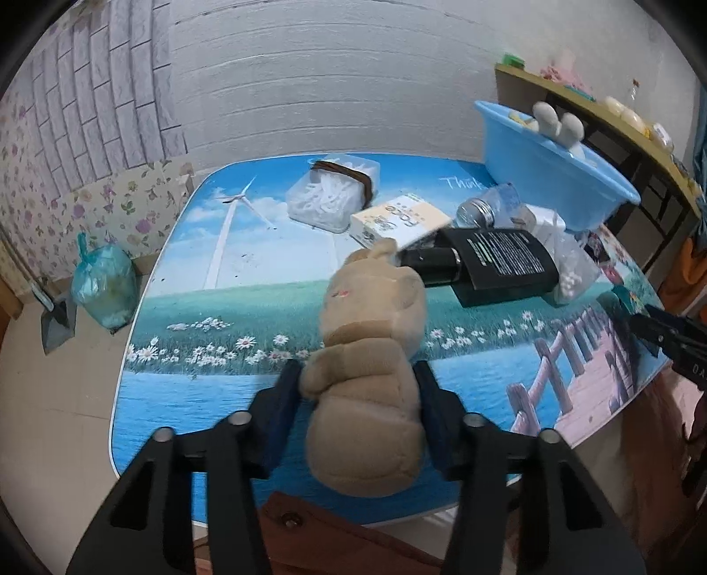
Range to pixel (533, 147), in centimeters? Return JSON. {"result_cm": 19.4}
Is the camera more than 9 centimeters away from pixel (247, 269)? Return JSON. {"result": true}
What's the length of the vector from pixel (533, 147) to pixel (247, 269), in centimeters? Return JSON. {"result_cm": 28.0}
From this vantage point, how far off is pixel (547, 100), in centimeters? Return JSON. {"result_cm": 49.6}
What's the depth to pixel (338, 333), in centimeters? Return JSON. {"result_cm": 10.7}
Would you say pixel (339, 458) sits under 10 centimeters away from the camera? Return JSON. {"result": true}
